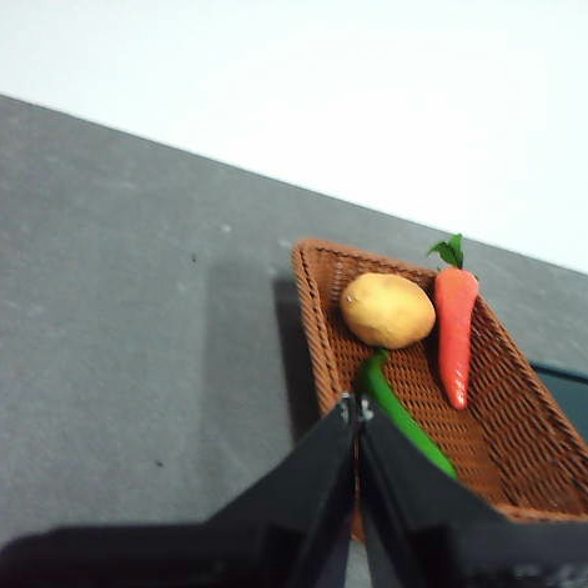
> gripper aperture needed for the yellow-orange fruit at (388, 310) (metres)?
0.081 m wide.
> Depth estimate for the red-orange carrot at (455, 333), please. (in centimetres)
Maybe 48.0 cm.
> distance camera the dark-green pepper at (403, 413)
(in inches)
Roughly 14.9 in.
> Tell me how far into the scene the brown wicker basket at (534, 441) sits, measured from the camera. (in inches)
About 16.1 in.
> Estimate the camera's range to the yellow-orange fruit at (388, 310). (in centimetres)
Maybe 45.4 cm.
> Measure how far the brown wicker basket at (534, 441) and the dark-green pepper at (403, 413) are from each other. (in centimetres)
About 10.4 cm.
